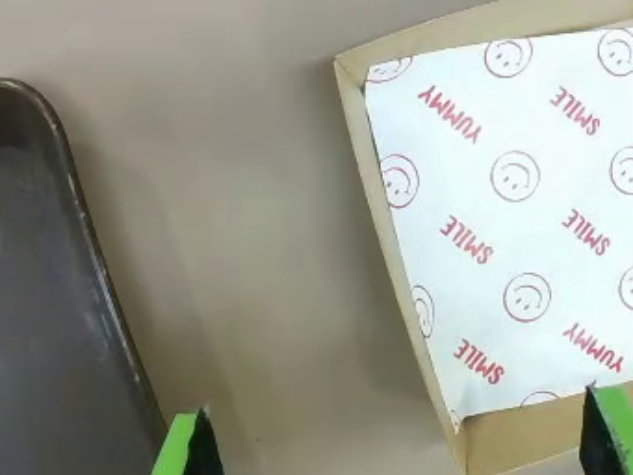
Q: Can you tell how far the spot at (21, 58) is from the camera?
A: 22.6 cm.
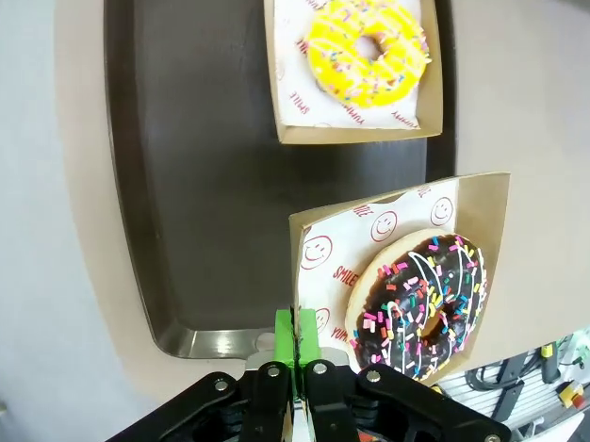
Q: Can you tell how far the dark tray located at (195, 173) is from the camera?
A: 28.1 cm.
